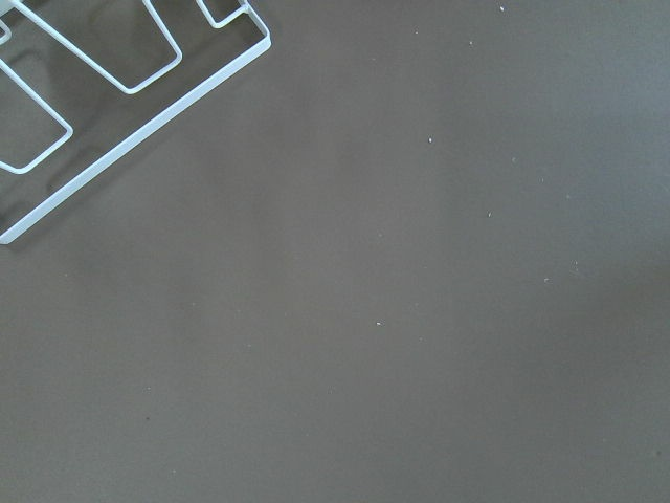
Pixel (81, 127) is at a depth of 33 cm.
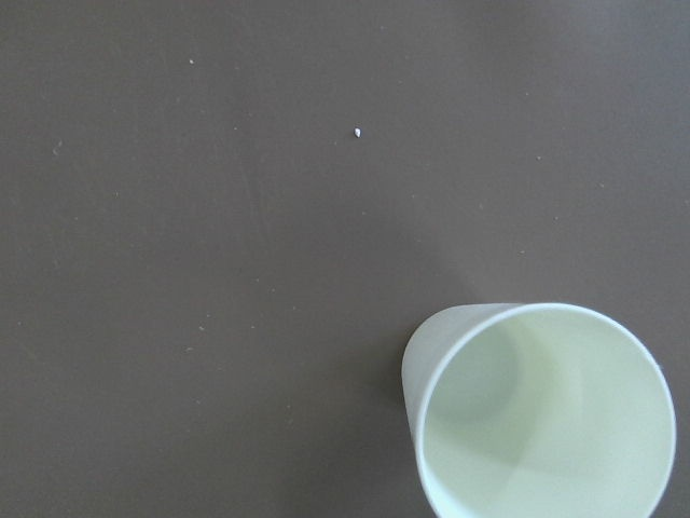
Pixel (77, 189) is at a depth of 21 cm.
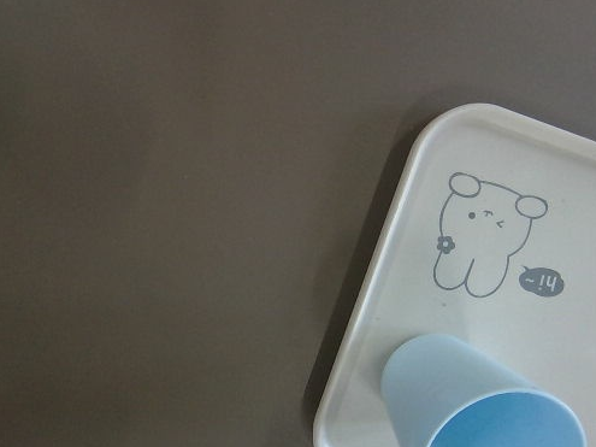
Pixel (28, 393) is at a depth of 28 cm.
